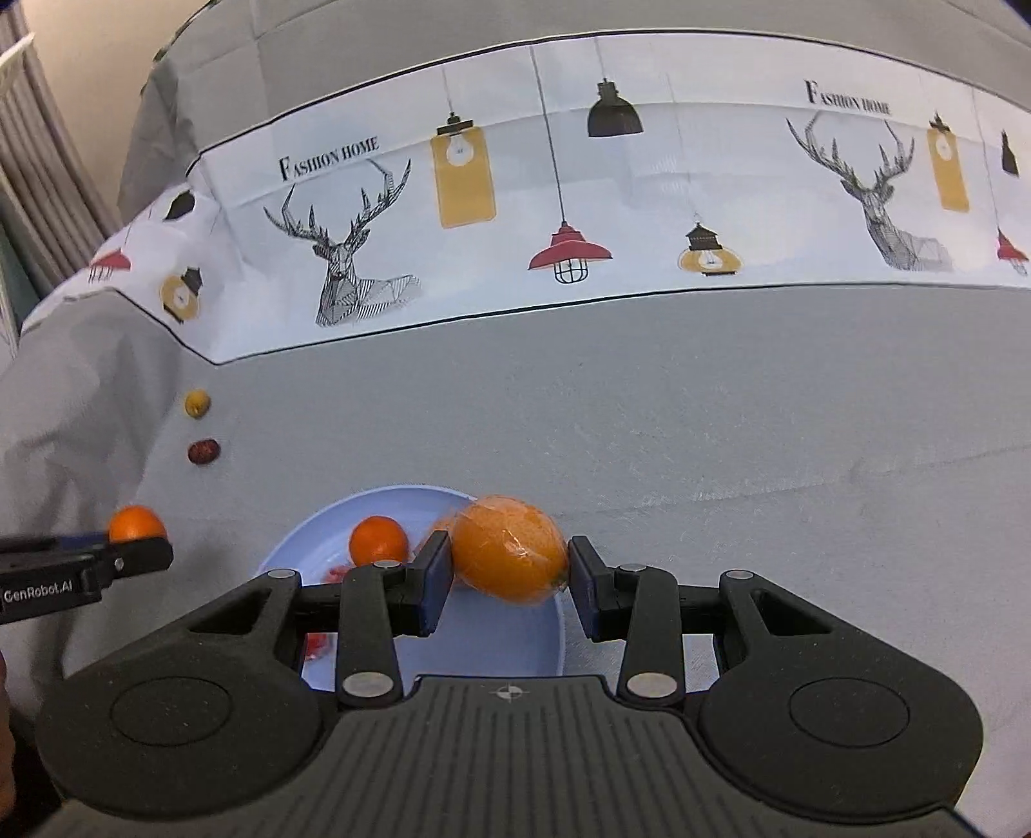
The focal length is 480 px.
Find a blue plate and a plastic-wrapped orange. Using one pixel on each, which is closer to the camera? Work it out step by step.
Blue plate: pixel (484, 635), depth ≈ 24.4 cm
Plastic-wrapped orange: pixel (506, 545), depth ≈ 13.1 cm
Compare the depths: 13.1 < 24.4
Answer: plastic-wrapped orange
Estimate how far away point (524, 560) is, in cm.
13.0
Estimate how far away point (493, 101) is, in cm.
42.7
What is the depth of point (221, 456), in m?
0.39
